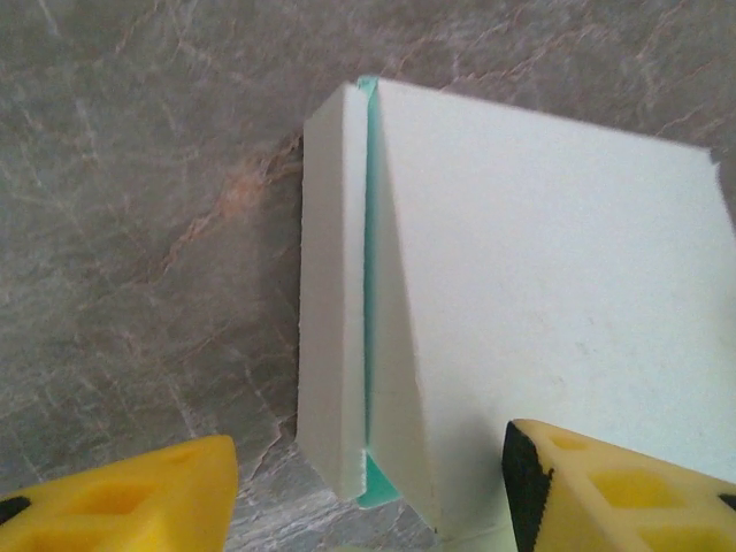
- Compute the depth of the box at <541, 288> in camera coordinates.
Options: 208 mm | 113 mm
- 113 mm
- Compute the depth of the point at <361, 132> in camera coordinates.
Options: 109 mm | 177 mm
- 109 mm
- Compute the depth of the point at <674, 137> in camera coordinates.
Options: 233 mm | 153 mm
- 233 mm
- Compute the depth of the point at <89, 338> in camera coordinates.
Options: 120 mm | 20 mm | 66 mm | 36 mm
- 120 mm
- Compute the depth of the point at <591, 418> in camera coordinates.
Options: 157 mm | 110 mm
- 110 mm
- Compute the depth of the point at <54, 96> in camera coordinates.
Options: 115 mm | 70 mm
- 115 mm
